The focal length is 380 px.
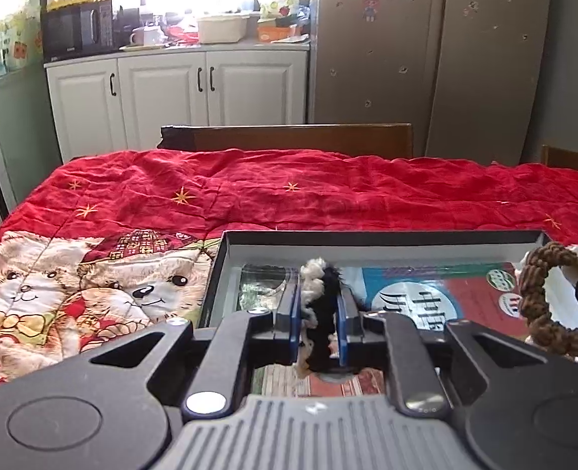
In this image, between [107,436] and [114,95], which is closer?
[107,436]

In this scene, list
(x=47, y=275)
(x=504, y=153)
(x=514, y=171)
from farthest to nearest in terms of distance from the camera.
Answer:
(x=504, y=153) > (x=514, y=171) > (x=47, y=275)

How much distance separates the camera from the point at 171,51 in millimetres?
1510

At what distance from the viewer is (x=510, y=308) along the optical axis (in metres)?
0.286

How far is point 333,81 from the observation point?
49.18 inches

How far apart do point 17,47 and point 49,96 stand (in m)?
0.355

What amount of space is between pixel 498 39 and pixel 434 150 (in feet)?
1.717

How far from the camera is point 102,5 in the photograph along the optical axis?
1366mm

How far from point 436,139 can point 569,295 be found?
3.918 ft

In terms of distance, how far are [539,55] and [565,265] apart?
4.825ft

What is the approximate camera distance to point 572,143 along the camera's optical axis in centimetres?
110.4

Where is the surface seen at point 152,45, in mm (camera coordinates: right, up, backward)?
(-670, 882, -1541)

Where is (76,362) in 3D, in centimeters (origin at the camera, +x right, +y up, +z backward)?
(-4.7, -2.9, -7.0)

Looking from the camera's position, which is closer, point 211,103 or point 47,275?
point 47,275

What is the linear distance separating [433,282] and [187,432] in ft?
0.987

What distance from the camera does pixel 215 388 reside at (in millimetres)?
68

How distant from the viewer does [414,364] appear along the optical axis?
74 mm

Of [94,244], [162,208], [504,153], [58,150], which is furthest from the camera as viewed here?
[58,150]

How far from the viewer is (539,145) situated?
1305mm

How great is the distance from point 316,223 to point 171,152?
0.896 feet

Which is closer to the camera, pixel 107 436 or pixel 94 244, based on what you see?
pixel 107 436

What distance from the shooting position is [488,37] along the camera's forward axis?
110.6 cm

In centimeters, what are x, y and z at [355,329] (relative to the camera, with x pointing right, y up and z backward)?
(1.8, -2.7, -10.3)
